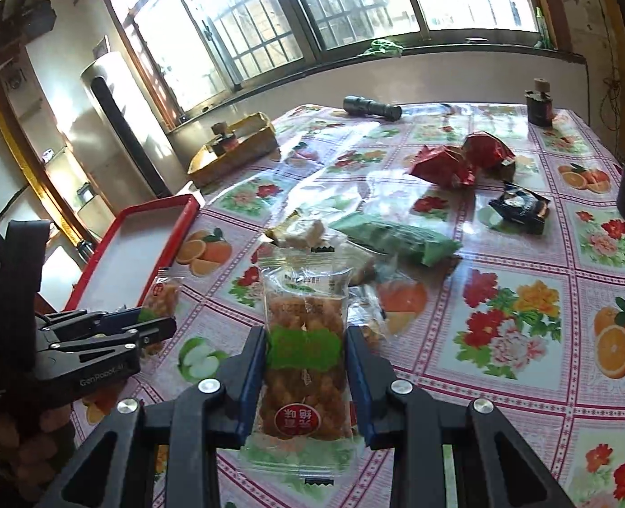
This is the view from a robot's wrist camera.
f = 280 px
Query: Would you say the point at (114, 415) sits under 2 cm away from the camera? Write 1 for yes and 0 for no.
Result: 0
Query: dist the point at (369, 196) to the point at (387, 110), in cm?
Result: 31.8 cm.
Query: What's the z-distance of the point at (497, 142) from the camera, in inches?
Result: 11.0 in.
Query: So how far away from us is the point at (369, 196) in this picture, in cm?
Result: 34.9 cm.
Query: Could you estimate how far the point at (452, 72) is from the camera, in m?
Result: 0.900 m.
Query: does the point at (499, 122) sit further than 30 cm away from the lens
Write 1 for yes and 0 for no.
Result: 1
